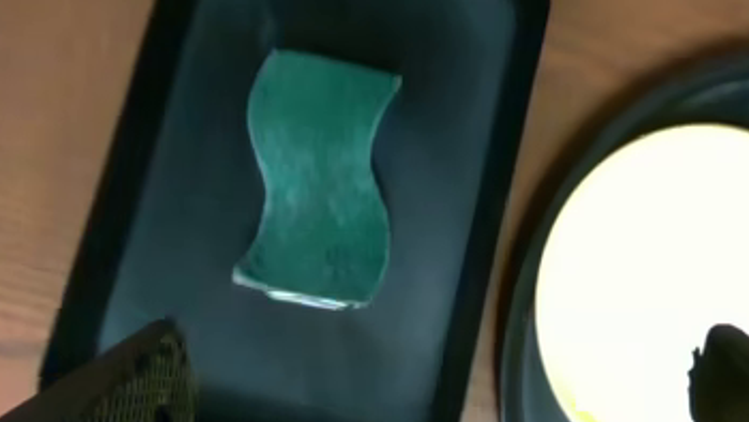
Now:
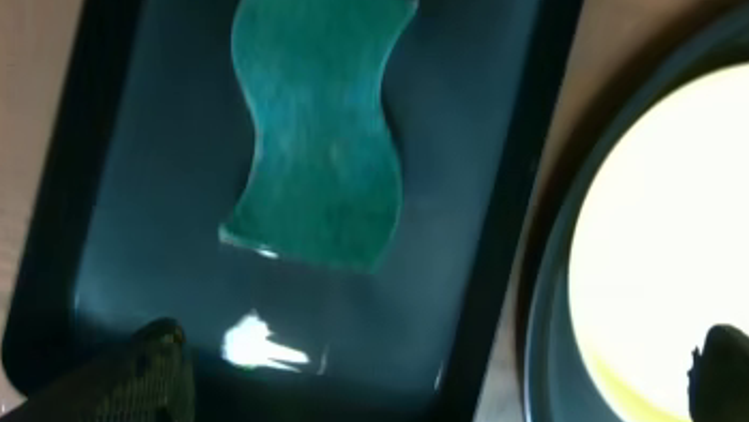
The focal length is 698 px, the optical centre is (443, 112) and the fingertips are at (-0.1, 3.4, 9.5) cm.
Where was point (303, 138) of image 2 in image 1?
[306, 192]
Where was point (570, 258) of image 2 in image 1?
[536, 300]
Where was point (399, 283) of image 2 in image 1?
[388, 323]
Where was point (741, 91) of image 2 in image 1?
[674, 150]
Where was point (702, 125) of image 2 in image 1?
[645, 180]
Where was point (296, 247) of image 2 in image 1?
[300, 286]
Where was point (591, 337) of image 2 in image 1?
[561, 373]
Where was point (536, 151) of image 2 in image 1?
[501, 201]
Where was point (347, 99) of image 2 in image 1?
[344, 160]
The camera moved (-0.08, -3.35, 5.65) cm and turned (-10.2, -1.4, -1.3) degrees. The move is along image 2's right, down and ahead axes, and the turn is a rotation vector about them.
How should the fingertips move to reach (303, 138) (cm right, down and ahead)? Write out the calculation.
Match in image 1: (306, 192)
Lens distortion: small
Corrected for the turn = (306, 192) rotated by (10.2, 1.4, 1.3) degrees = (324, 64)
Disparity in y = 64 - 138 = -74 px
Pixels from centre = 64 - 112 = -48 px
Depth = (focal length · move down - pixels from centre · move ahead) / disparity = (698 · (-3.35) - (-48) · 5.65) / (-74) = (-2338.3 - (-271.2)) / (-74) = -2067.1 / (-74) = 27.9 cm
Right of the camera = (x - centre x) · depth / focal length = (303 - 443) · 27.9 / 698 = -5.6 cm
Down from the camera = (y - centre y) · depth / focal length = (138 - 112) · 27.9 / 698 = 1.0 cm
Offset = (right, down, depth) - fingertips = (-5.6, 1.0, 27.9) - (-0.1, 3.4, 9.5) = (-5.5, -2.4, 18.4) cm
Between the fingers? no
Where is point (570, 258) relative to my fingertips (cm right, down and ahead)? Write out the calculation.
Match in image 1: (536, 300)
Lens distortion: small
Corrected for the turn = (536, 300) rotated by (10.2, 1.4, 1.3) degrees = (547, 174)
Disparity in y = 174 - 258 = -84 px
Pixels from centre = 174 - 112 = 62 px
Depth = (focal length · move down - pixels from centre · move ahead) / disparity = (698 · (-3.35) - 62 · 5.65) / (-84) = (-2338.3 - 350.3) / (-84) = -2688.6 / (-84) = 32.0 cm
Right of the camera = (x - centre x) · depth / focal length = (570 - 443) · 32.0 / 698 = 5.8 cm
Down from the camera = (y - centre y) · depth / focal length = (258 - 112) · 32.0 / 698 = 6.7 cm
Offset = (right, down, depth) - fingertips = (5.8, 6.7, 32.0) - (-0.1, 3.4, 9.5) = (5.9, 3.3, 22.5) cm
Between the fingers? no
